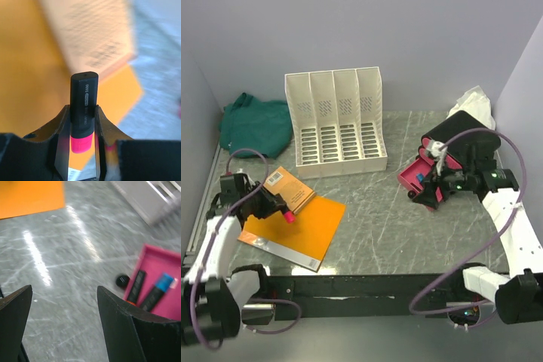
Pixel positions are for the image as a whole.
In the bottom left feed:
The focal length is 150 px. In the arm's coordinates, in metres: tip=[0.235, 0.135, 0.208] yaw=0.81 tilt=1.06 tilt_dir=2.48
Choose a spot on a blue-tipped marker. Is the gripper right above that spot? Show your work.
Blue-tipped marker: pixel (159, 289)
Going straight down, the gripper lands at: (82, 293)
Error right in the picture ≈ 0.156 m
Error up in the picture ≈ 0.006 m
Picture right, in the arm's axes = (cos(yaw), sin(yaw)) = (cos(0.81), sin(0.81)) = (0.689, 0.724)
Picture up, in the arm's axes = (-sin(yaw), cos(yaw)) = (-0.724, 0.689)
Move = error right × picture right + error up × picture up = 0.156 × (0.689, 0.724) + 0.006 × (-0.724, 0.689) = (0.103, 0.117) m
New position = tip + move = (0.235, 0.135) + (0.103, 0.117) = (0.338, 0.252) m
Distance to move = √(0.103² + 0.117²) = 0.156 m
Lined up (within 0.02 m)? 0.156 ≥ 0.02, so no
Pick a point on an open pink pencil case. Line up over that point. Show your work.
Open pink pencil case: pixel (167, 294)
Going straight down, the gripper lands at: (82, 293)
Error right in the picture ≈ 0.177 m
Error up in the picture ≈ -0.003 m
Picture right, in the arm's axes = (cos(yaw), sin(yaw)) = (cos(0.81), sin(0.81)) = (0.689, 0.724)
Picture up, in the arm's axes = (-sin(yaw), cos(yaw)) = (-0.724, 0.689)
Move = error right × picture right + error up × picture up = 0.177 × (0.689, 0.724) + (-0.003) × (-0.724, 0.689) = (0.124, 0.126) m
New position = tip + move = (0.235, 0.135) + (0.124, 0.126) = (0.359, 0.261) m
Distance to move = √(0.124² + 0.126²) = 0.177 m
Already lined up (within 0.02 m)? 0.177 ≥ 0.02, so no
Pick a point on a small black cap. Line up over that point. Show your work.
Small black cap: pixel (122, 281)
Going straight down, the gripper lands at: (82, 293)
Error right in the picture ≈ 0.085 m
Error up in the picture ≈ 0.023 m
Picture right, in the arm's axes = (cos(yaw), sin(yaw)) = (cos(0.81), sin(0.81)) = (0.689, 0.724)
Picture up, in the arm's axes = (-sin(yaw), cos(yaw)) = (-0.724, 0.689)
Move = error right × picture right + error up × picture up = 0.085 × (0.689, 0.724) + 0.023 × (-0.724, 0.689) = (0.042, 0.077) m
New position = tip + move = (0.235, 0.135) + (0.042, 0.077) = (0.277, 0.212) m
Distance to move = √(0.042² + 0.077²) = 0.088 m
Already lined up (within 0.02 m)? 0.088 ≥ 0.02, so no
